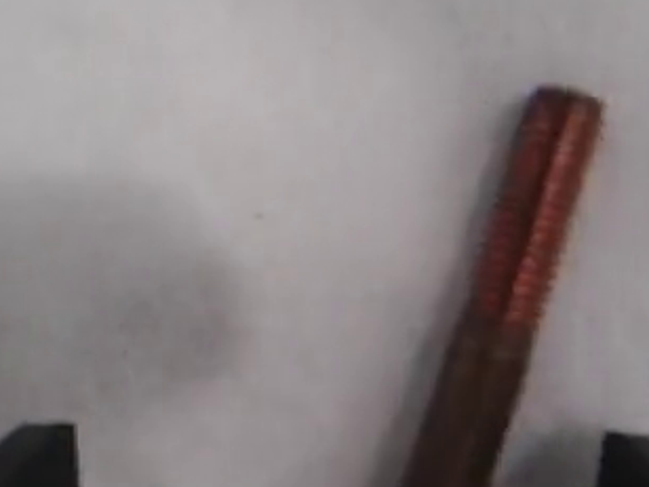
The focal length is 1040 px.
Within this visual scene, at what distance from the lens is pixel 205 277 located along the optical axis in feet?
0.437

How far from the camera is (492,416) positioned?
0.395 ft

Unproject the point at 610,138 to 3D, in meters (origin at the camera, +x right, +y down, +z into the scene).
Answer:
(0.035, -0.013, 0.126)

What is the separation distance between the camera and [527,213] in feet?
0.389

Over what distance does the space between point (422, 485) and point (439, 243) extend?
2.9 cm

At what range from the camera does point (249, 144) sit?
13.1 centimetres

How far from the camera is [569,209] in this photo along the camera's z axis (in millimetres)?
119

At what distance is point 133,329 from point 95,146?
0.024 m

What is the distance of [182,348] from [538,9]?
61mm

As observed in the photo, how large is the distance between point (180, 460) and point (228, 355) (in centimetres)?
1.5

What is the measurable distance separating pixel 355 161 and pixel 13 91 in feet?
0.152

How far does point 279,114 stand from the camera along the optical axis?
13.0 centimetres

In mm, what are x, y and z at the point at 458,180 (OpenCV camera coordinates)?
(17, -8, 129)

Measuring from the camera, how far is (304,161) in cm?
13.0

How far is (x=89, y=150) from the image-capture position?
5.34 inches

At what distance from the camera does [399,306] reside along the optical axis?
131 mm

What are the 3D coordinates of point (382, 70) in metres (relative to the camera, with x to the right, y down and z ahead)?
(0.007, -0.021, 0.128)
